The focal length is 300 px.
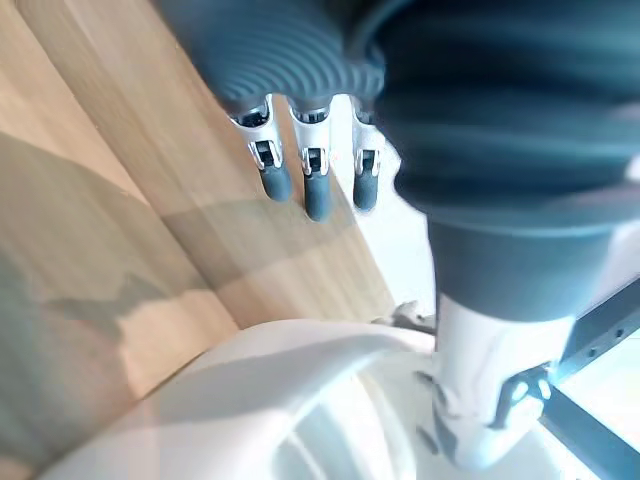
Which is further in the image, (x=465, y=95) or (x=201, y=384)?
(x=201, y=384)

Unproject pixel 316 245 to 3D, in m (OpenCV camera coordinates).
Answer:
(-0.005, -0.001, 0.126)

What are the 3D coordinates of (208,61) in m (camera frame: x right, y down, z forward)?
(-0.028, -0.043, 0.070)

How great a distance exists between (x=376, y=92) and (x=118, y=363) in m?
0.09

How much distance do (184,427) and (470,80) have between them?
0.10 m

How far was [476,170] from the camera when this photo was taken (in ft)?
0.18

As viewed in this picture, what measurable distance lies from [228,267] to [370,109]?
0.248ft

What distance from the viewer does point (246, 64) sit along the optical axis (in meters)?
0.07

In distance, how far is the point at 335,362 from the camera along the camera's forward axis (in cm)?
8.7

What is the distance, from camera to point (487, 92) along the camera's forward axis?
0.155ft

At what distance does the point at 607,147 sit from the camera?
5.0 centimetres

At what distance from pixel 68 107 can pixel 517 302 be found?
0.12m

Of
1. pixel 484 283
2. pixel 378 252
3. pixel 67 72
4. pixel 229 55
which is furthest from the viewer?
pixel 378 252

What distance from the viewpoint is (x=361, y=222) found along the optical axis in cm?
16.1

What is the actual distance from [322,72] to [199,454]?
0.10 meters

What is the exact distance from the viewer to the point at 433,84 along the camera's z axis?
1.94 inches

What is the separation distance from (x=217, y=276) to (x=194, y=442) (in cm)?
5.4

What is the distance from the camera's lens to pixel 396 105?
55 millimetres

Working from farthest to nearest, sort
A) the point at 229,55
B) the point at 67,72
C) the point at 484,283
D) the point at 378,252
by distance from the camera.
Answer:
the point at 378,252 > the point at 67,72 > the point at 229,55 > the point at 484,283

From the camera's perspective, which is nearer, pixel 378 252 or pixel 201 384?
pixel 201 384

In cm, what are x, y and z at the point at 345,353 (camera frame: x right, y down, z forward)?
(0.5, 3.1, 8.9)

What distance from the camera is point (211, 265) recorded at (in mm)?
111

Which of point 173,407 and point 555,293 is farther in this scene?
point 173,407
